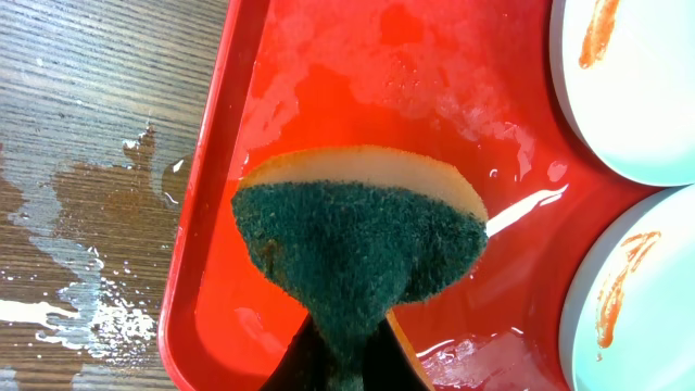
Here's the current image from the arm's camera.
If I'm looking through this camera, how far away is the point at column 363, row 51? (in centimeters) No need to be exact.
About 16cm.
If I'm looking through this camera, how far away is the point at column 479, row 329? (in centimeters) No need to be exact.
About 21cm.
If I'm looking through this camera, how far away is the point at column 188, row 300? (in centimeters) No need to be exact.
About 16cm.
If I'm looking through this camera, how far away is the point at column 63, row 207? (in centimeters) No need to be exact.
About 15cm.
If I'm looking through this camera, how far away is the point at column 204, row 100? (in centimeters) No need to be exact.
About 15cm.
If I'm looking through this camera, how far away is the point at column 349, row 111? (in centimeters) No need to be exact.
About 17cm.
